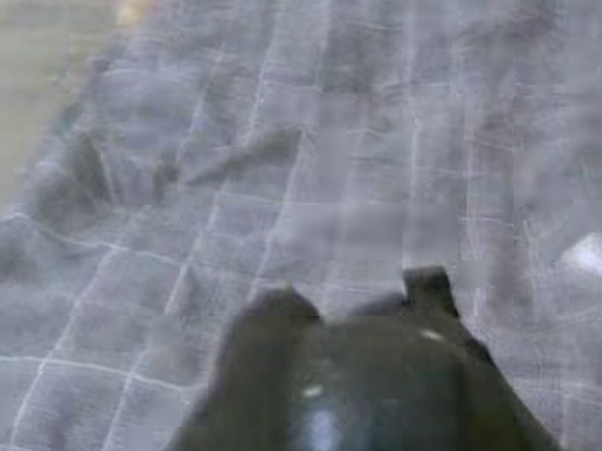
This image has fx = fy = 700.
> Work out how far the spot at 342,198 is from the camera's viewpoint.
About 40.9 centimetres.
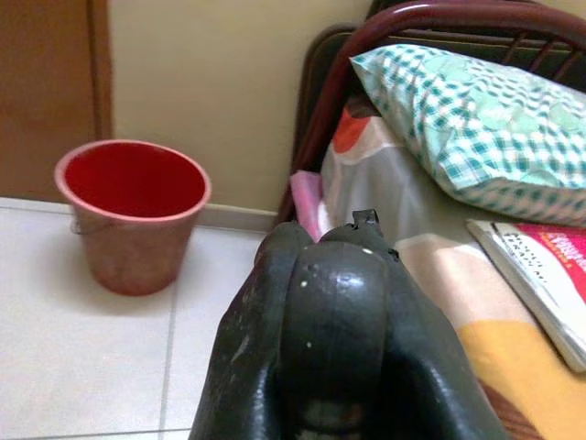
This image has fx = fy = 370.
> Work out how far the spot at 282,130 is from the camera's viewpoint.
About 97.8 centimetres.
